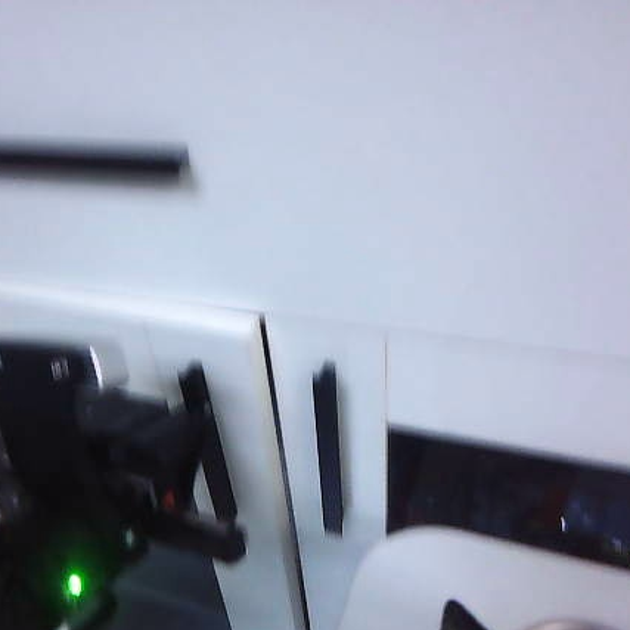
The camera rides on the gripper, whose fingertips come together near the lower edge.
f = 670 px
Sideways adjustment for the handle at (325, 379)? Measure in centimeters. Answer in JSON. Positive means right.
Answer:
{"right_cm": 5.5}
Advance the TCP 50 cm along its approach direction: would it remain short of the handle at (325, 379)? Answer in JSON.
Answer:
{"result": false}
